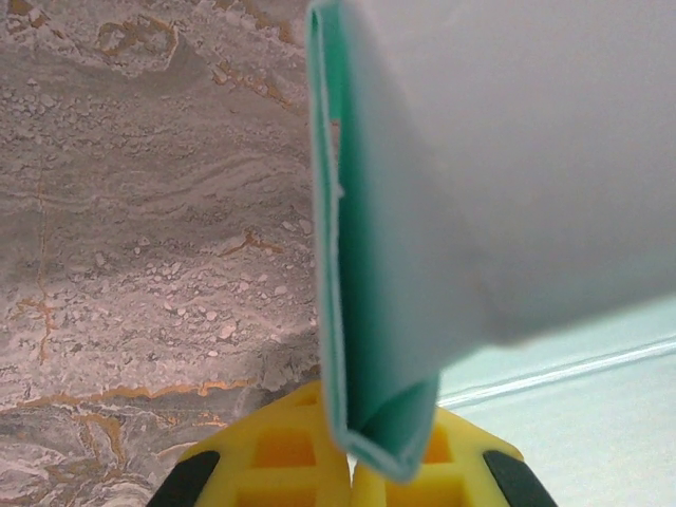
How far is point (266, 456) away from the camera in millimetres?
69

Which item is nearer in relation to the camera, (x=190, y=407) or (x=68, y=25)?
(x=68, y=25)

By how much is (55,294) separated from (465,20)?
159 mm

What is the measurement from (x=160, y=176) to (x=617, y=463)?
0.212 meters

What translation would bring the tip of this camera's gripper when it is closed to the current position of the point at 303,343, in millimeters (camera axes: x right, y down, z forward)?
(-16, -2, 58)

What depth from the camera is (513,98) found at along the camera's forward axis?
0.432 ft

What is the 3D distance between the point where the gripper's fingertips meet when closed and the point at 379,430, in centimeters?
2.4

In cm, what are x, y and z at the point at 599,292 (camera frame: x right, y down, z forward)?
(8.2, 1.2, 13.2)

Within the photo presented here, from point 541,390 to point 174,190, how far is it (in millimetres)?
150

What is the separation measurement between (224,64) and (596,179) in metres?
0.123

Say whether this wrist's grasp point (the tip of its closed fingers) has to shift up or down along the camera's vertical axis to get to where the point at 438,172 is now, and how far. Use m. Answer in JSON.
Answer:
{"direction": "up", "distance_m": 0.059}

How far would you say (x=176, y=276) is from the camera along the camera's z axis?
0.135 m

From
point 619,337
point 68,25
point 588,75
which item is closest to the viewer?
point 68,25

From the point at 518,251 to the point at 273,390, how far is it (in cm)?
9.6

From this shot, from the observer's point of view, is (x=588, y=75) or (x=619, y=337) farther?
(x=619, y=337)

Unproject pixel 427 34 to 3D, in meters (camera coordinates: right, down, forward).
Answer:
(0.028, -0.072, 0.135)

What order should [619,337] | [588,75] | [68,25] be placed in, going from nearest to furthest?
[68,25] → [588,75] → [619,337]

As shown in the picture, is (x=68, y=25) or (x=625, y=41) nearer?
(x=68, y=25)

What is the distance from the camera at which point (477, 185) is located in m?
0.123

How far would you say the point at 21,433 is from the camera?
0.421 feet

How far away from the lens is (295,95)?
13.8cm

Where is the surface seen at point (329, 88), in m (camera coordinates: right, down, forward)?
(-0.005, -0.053, 0.132)

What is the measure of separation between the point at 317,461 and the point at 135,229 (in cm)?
9.8

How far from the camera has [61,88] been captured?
11.9 cm

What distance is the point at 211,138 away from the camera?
5.20 inches

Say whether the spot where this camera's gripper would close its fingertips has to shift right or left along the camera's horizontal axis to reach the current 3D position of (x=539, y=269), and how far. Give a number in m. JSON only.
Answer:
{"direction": "right", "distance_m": 0.058}

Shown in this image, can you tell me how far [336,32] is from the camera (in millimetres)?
133
